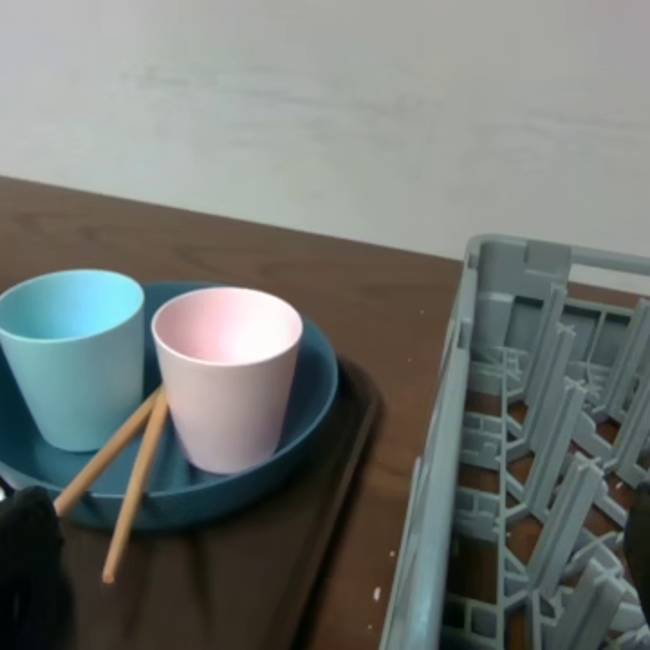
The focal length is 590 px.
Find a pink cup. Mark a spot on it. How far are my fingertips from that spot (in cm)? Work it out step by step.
Where the fingertips would meet: pixel (327, 537), depth ~ 9.5 cm
Pink cup: pixel (228, 331), depth ~ 32.8 cm
Forward = object depth - fingertip depth = 32.8 - 9.5 = 23.3 cm
Right of the fingertips ~ -5.6 cm
Down from the fingertips ~ -3.0 cm
Distance = sqrt(forward**2 + right**2 + down**2) = sqrt(23.3**2 + (-5.6)**2 + (-3.0)**2) = 24.2 cm
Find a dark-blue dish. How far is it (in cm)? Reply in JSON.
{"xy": [192, 495], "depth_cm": 26.5}
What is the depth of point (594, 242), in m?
0.55
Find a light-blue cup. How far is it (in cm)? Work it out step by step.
Location: (67, 318)
Edge pixels: (66, 271), (66, 450)
Size in pixels = 450 - 271 = 179 px
Actual size ~ 9.9 cm
Distance = focal length * actual size / size in pixels = 590 * 9.9 / 179 = 32.6 cm
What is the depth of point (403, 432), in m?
0.37
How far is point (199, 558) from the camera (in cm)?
27.8
